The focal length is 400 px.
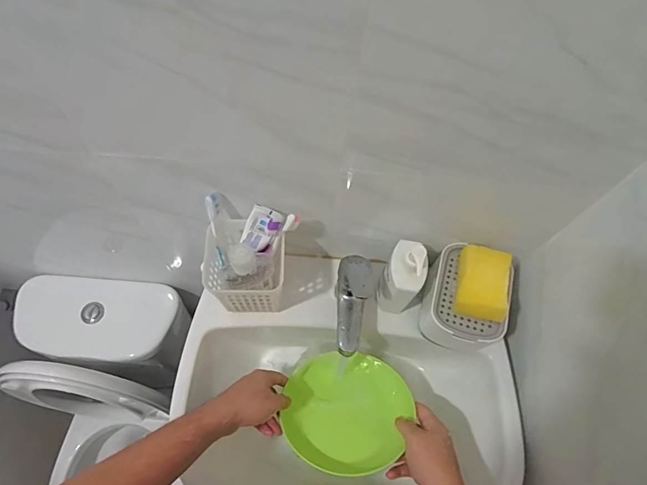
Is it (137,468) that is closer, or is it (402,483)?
(137,468)

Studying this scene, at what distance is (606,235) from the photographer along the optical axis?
0.472 m

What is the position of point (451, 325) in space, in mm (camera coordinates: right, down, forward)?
(169, 112, 547)

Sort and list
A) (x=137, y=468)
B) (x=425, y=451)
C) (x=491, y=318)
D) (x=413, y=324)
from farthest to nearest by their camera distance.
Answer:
(x=413, y=324)
(x=491, y=318)
(x=425, y=451)
(x=137, y=468)

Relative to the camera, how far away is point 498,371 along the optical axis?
590 mm

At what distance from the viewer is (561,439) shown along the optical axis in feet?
1.609

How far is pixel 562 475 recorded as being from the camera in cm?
47.7

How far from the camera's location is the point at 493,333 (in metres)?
0.542

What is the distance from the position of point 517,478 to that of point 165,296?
651 millimetres

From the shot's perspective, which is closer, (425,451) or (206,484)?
(425,451)

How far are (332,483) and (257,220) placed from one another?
438mm

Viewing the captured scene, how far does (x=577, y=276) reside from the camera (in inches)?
20.12

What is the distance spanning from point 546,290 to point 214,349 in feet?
1.596

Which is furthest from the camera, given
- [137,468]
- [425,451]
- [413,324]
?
[413,324]

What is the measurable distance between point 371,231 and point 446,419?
0.316 metres

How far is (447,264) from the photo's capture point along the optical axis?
0.588 metres

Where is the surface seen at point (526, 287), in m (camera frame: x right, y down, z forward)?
(0.293, 0.068, 0.617)

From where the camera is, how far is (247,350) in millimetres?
662

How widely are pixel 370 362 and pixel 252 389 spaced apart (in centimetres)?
20.3

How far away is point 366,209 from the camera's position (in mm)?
587

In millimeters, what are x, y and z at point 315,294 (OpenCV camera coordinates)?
(-14, 84, 634)

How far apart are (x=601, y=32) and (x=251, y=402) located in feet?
1.712

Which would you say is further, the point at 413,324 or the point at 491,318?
the point at 413,324
